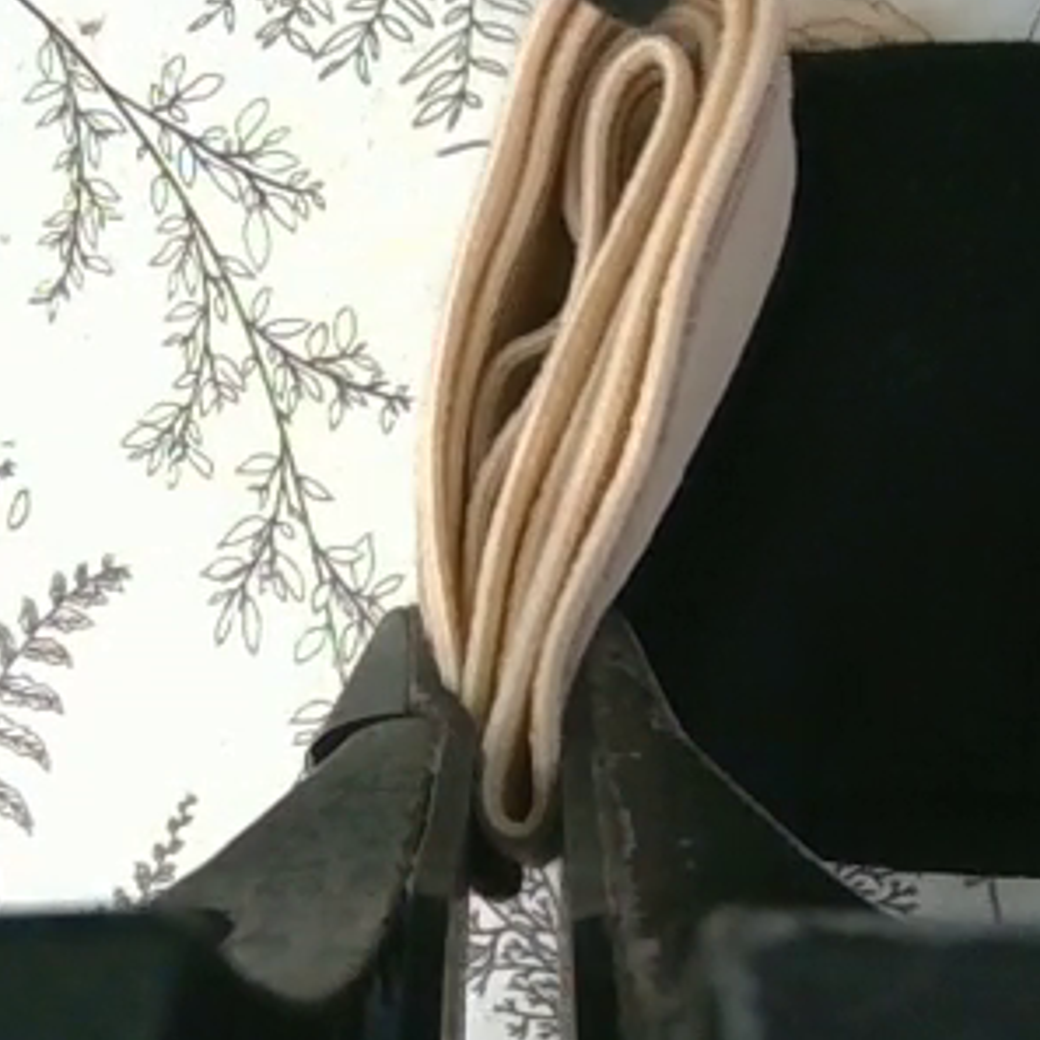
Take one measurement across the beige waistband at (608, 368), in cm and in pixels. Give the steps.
True size ≈ 2.3 cm
Edge pixels: (445, 319), (720, 402)
Size in the image = √((720 − 445)² + (402 − 319)²) = 287 px
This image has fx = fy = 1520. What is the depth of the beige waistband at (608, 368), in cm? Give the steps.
Distance = focal length × true size / size in the image = 1520 × 2.3 / 287 = 12.2 cm
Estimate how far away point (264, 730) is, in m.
0.176
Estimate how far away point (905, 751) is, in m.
0.154
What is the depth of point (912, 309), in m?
0.156
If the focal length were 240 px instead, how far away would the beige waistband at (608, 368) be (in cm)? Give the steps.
Distance = focal length × true size / size in the image = 240 × 2.3 / 287 = 1.9 cm
